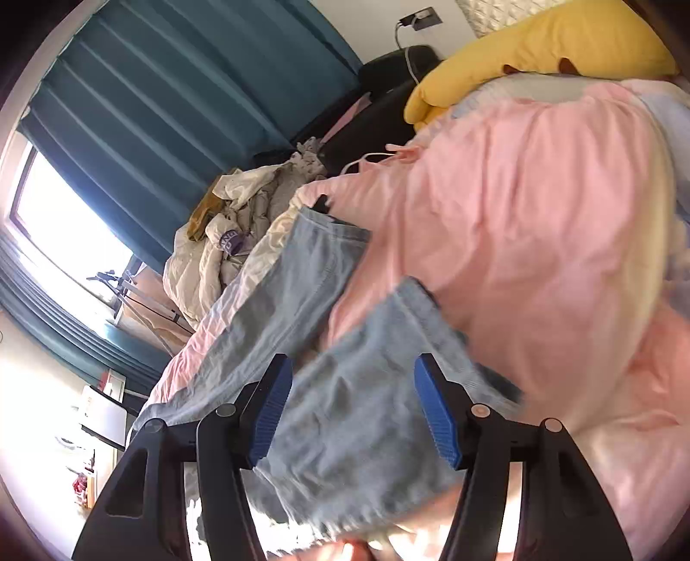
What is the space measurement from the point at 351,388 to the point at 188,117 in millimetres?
1496

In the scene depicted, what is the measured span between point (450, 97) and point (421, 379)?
735 mm

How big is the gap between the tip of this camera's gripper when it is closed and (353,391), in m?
0.119

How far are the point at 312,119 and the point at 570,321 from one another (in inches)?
61.77

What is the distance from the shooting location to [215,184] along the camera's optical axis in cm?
104.9

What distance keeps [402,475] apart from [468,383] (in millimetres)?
107

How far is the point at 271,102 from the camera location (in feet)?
3.693

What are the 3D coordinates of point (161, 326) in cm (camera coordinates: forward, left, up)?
(131.1, 115.3, -22.7)

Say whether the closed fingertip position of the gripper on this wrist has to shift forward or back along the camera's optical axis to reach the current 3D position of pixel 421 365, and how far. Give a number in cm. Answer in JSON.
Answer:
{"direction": "back", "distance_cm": 2.4}

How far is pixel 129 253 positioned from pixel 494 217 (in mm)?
1870

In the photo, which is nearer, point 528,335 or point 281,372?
point 281,372

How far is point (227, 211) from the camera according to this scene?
1.009 metres

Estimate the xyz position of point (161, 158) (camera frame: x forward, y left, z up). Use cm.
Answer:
(101.7, 100.8, 70.5)

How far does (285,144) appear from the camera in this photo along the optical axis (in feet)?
4.169

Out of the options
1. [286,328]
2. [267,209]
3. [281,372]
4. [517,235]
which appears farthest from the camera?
[267,209]

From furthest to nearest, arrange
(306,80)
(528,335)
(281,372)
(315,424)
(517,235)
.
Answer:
(306,80) → (315,424) → (517,235) → (528,335) → (281,372)

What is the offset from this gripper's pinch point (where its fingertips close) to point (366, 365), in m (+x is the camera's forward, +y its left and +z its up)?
(0.093, -0.013, -0.029)

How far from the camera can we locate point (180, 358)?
2.007 ft

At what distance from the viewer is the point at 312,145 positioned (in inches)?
47.92

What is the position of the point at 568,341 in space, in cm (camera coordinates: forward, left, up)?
(15.0, -16.9, -4.0)

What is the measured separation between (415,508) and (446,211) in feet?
1.022

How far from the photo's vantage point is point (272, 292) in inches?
18.51

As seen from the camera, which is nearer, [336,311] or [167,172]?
[336,311]

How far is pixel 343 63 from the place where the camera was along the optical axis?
3.780 feet

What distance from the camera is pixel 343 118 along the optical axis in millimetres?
1148

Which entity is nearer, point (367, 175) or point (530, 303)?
point (530, 303)

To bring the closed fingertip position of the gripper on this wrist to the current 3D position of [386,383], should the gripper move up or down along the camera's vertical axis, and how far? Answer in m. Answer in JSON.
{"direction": "down", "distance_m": 0.042}
